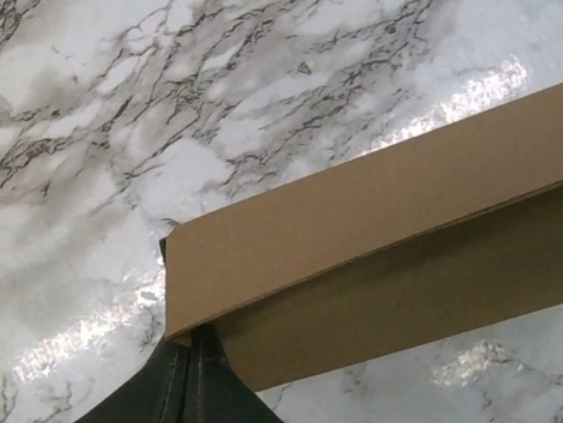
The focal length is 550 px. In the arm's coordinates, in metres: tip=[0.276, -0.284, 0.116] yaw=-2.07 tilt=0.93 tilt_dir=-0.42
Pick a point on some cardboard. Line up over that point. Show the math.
Cardboard: at (403, 213)
Going straight down, the gripper lands at: (228, 322)
Error right in the picture: about 0.052 m
Error up in the picture: about 0.030 m
Picture right, in the arm's axes = (cos(yaw), sin(yaw)) = (cos(-2.07), sin(-2.07)) = (-0.479, -0.878)
Picture up, in the arm's axes = (-sin(yaw), cos(yaw)) = (0.878, -0.479)
Move = error right * picture right + error up * picture up = 0.052 * (-0.479, -0.878) + 0.030 * (0.878, -0.479) = (0.001, -0.060) m
Target = tip + move = (0.276, -0.284) + (0.001, -0.060) = (0.277, -0.344) m
Distance to move = sqrt(0.001^2 + (-0.060)^2) = 0.060 m
Lined up before moving (within 0.02 m)? 0.060 >= 0.02, so no
